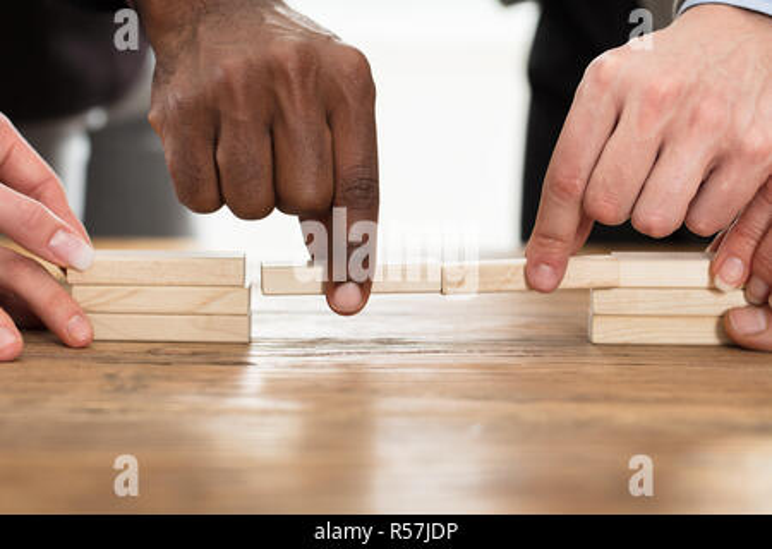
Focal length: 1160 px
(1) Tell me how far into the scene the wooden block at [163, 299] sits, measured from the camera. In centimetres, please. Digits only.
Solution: 47.1
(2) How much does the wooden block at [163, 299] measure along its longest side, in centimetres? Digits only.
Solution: 7.2
